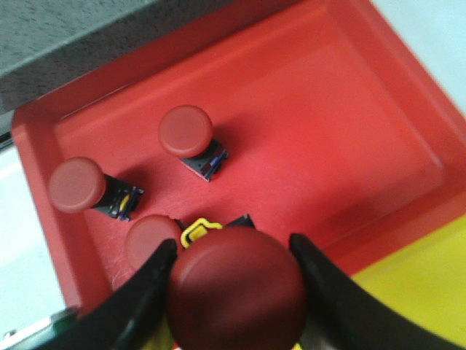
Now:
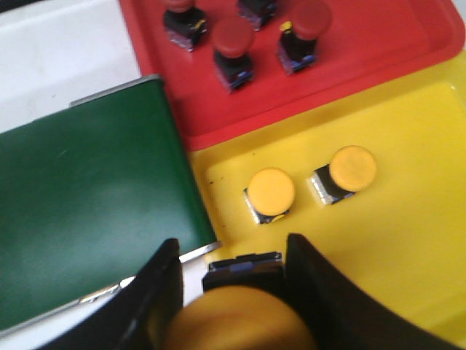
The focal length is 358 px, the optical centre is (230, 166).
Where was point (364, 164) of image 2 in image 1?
out of view
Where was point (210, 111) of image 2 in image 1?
hidden
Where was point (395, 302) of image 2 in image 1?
out of view
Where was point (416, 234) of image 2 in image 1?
out of view
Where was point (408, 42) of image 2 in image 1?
[424, 165]
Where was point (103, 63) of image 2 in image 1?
[25, 244]
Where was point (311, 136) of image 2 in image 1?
hidden
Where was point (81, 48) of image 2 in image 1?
out of view
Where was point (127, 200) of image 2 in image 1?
out of view
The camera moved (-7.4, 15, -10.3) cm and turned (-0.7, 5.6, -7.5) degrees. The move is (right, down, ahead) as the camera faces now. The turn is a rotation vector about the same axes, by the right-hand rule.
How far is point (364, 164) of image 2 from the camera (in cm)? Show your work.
Match in image 1: out of view, so can't triangulate
Depth by eye ≈ 28.9 cm
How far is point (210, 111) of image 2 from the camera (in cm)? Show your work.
Match in image 1: hidden, so can't triangulate
Depth by eye ≈ 37.7 cm
